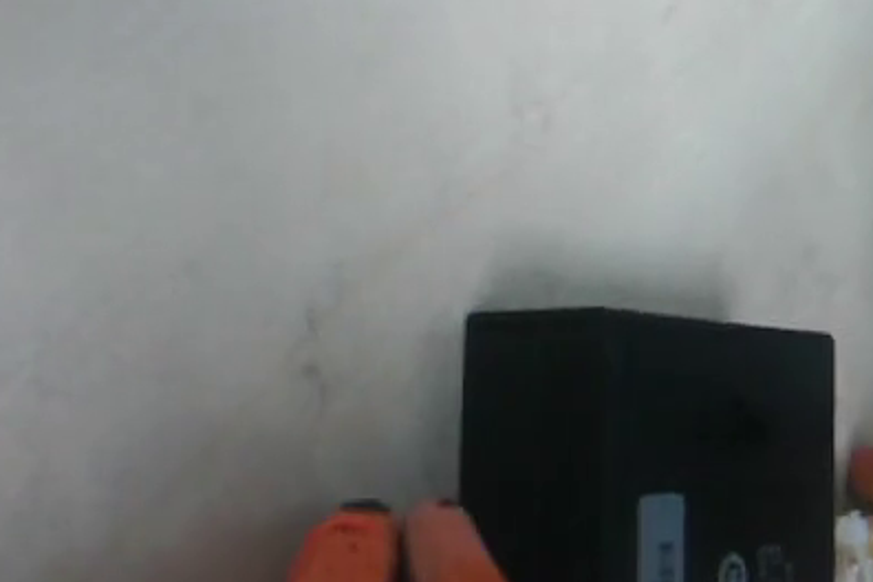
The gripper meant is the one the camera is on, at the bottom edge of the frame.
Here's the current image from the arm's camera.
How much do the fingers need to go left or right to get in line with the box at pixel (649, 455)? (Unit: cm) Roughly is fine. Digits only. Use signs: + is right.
3
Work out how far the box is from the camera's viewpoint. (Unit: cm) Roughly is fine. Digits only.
12
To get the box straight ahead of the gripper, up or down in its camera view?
up
